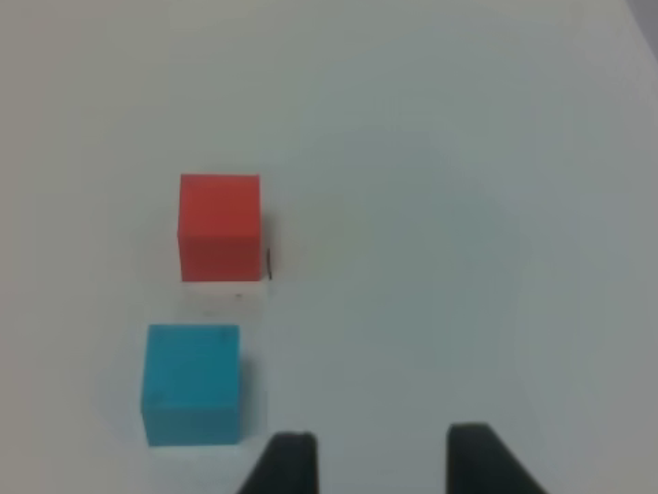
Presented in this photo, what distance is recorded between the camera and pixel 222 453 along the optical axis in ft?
1.24

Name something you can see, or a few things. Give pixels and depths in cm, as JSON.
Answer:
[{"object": "cyan-blue cube", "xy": [191, 384], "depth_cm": 35.7}, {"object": "red cube", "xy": [218, 221], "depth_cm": 41.2}]

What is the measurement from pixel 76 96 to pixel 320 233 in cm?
18.0

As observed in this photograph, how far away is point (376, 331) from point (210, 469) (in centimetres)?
11.0

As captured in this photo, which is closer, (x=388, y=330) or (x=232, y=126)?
(x=388, y=330)

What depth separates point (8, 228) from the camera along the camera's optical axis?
1.475ft

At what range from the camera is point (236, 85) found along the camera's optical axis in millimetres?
539

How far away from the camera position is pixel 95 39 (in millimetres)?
556

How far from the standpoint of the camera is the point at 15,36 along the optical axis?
1.807ft

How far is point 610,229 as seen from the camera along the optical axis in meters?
0.49

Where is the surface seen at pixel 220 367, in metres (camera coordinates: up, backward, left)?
(-0.052, -0.364, 0.047)

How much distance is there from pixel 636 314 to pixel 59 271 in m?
0.30

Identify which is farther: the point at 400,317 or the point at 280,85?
the point at 280,85

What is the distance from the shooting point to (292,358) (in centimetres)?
41.2

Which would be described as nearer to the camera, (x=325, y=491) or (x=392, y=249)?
(x=325, y=491)

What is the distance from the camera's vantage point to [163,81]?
536mm

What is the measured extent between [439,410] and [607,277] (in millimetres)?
134

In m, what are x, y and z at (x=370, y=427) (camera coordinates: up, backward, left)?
(-0.085, -0.393, -0.020)
